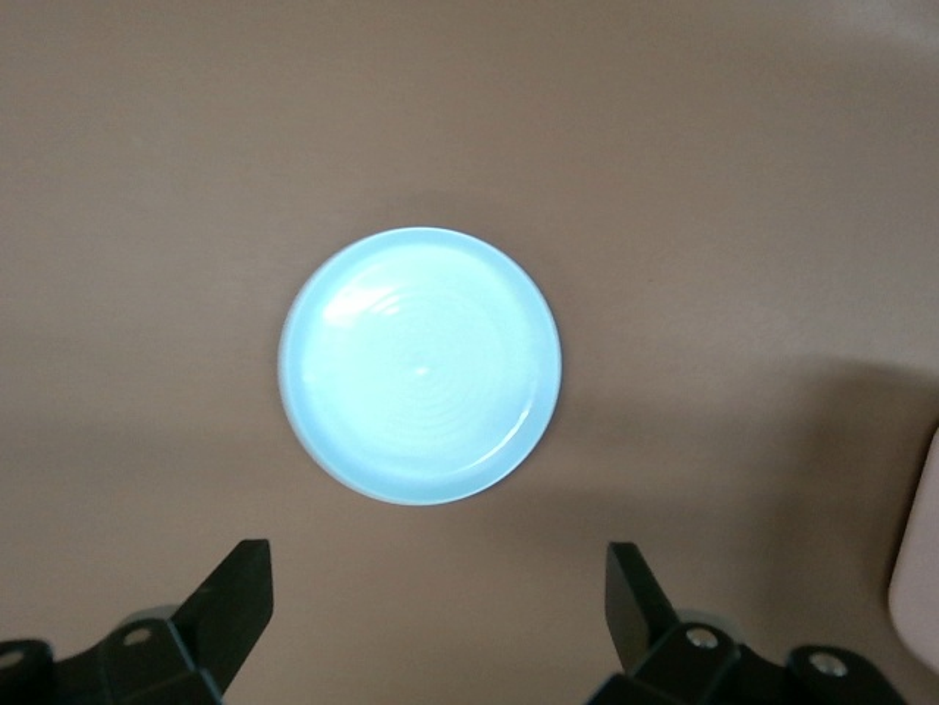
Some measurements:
how far left or right do the fingers have to go to be in line with the blue plate at pixel (420, 364)
Give it in meters.
For the blue plate at pixel (420, 364): 0.027m left.
How much reach is still needed along the approach axis to get level with the blue plate at pixel (420, 364), in meters?
Approx. 0.235m.
How far above or below the gripper's pointing line does the blue plate at pixel (420, 364) sit in the in-hand camera, in meters?
I'd say 0.037m up.
